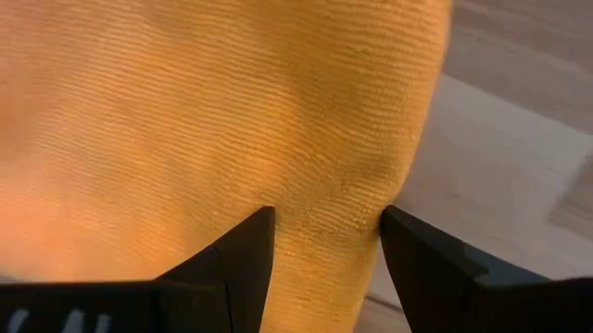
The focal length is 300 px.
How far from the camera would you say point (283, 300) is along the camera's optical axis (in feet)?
0.406

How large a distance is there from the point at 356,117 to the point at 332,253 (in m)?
0.052

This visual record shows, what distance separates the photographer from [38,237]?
143 millimetres

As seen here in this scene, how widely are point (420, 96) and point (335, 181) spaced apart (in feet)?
0.135

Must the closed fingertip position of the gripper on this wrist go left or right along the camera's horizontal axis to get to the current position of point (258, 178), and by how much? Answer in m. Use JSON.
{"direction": "left", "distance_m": 0.027}

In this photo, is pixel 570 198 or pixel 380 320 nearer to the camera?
pixel 570 198

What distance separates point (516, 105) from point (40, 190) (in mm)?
200

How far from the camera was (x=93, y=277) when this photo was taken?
0.140 metres

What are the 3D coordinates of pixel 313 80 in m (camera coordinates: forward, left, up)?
(0.105, -0.004, 0.030)

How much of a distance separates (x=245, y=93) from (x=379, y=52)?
0.162 feet

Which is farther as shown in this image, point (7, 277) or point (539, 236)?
point (7, 277)

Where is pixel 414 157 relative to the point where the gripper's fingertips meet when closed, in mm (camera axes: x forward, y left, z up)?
(2, -31, 22)

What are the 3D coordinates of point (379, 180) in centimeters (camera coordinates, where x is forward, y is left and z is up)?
(10.8, -2.8, -0.5)

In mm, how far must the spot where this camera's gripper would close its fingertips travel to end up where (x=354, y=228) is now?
11

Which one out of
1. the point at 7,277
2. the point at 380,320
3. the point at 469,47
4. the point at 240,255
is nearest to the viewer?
the point at 240,255

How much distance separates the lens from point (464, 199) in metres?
0.111

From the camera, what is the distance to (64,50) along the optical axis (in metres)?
0.121

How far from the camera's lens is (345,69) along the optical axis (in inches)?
3.98

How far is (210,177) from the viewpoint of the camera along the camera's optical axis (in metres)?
0.119

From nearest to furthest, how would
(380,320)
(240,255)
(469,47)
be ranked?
(240,255) → (469,47) → (380,320)

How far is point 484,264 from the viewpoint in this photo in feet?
0.213

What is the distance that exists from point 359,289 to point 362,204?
1.43 inches

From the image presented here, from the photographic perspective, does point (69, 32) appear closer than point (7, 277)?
Yes

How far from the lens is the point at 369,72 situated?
99mm

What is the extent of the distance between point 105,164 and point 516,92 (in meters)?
0.162

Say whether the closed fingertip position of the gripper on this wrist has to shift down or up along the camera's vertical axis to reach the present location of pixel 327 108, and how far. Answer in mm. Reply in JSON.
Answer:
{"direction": "up", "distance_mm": 39}

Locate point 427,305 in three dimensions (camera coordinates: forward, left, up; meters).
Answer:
(0.074, -0.031, -0.034)
